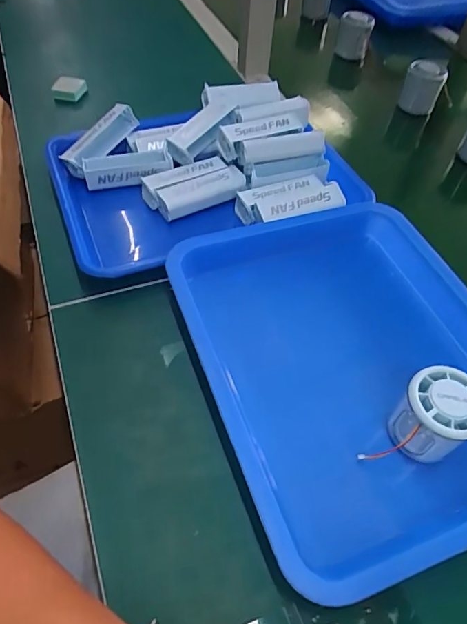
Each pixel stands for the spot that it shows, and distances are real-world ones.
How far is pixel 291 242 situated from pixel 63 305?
0.238 metres

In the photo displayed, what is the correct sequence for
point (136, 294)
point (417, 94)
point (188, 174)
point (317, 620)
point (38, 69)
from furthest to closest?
point (38, 69)
point (417, 94)
point (188, 174)
point (136, 294)
point (317, 620)

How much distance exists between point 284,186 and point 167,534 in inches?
14.89

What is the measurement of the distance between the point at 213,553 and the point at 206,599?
0.093 feet

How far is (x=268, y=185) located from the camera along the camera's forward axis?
0.521m

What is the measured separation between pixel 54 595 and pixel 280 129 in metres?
0.499

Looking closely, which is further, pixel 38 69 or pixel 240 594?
pixel 38 69

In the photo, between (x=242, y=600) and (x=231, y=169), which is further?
(x=231, y=169)

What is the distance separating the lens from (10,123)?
0.656m

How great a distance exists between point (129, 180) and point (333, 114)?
0.582m

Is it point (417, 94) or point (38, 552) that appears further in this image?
point (417, 94)

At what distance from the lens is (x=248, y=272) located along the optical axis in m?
0.479

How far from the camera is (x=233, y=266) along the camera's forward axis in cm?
47.0

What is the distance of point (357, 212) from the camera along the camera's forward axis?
0.485m

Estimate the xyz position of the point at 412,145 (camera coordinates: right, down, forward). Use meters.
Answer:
(0.307, -0.282, 0.776)

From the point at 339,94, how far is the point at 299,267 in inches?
22.20

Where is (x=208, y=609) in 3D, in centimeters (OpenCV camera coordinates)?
(-1.6, 19.4, 28.6)

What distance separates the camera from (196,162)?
539 mm

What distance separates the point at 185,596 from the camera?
29.0cm

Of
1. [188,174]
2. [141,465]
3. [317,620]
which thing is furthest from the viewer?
[188,174]

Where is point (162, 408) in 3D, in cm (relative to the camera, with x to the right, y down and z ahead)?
(-6.0, 8.3, 38.2)

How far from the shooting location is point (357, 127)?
995mm

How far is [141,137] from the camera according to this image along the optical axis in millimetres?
563
